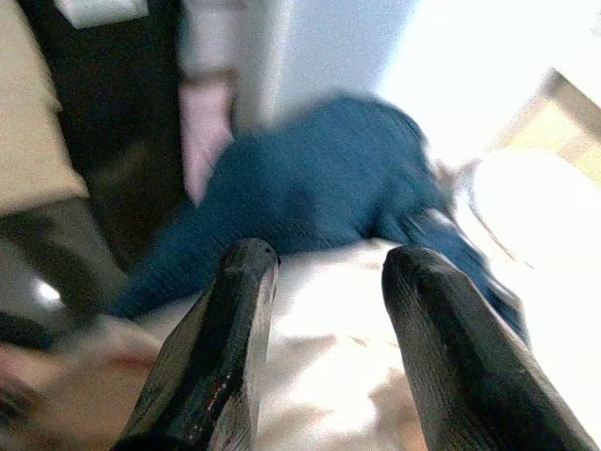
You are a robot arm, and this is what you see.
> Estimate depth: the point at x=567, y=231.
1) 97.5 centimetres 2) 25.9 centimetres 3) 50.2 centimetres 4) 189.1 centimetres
2)
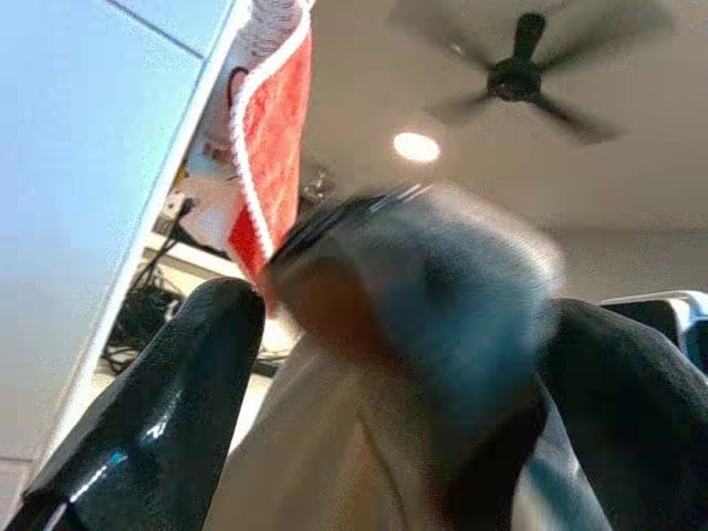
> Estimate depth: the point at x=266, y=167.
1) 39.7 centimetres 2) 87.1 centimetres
1)
